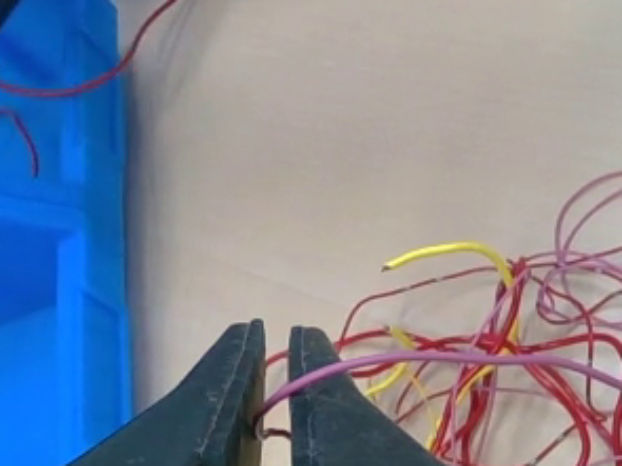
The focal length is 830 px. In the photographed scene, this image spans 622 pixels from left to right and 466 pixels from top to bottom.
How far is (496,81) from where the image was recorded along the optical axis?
0.38m

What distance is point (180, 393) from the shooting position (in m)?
0.11

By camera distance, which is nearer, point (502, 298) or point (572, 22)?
point (502, 298)

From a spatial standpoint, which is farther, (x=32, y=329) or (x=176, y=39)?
(x=176, y=39)

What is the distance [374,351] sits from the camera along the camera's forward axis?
0.35m

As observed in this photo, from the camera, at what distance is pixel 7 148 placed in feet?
1.67

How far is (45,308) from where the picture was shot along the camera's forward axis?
439mm

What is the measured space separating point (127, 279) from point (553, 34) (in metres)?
0.24

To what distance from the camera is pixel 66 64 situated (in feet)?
1.40

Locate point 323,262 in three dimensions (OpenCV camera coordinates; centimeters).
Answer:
(0.6, 1.4, 38.1)

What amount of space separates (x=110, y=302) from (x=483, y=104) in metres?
0.20

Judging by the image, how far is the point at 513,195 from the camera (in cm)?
35.4

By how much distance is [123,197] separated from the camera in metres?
0.42

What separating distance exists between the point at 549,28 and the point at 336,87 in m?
0.11

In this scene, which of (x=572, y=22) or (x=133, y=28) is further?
(x=133, y=28)

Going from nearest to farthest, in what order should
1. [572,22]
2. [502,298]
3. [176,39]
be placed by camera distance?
[502,298]
[572,22]
[176,39]

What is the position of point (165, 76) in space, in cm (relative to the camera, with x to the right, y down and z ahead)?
(-8.4, -9.0, 47.6)

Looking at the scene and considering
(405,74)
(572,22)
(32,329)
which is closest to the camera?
(572,22)

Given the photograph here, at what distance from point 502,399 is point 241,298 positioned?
0.439ft

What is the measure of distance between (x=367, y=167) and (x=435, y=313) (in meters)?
0.08

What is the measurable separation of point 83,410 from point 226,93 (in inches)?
7.47

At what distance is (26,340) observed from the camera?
0.44 m

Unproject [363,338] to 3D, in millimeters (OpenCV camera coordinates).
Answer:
(23, 45, 356)
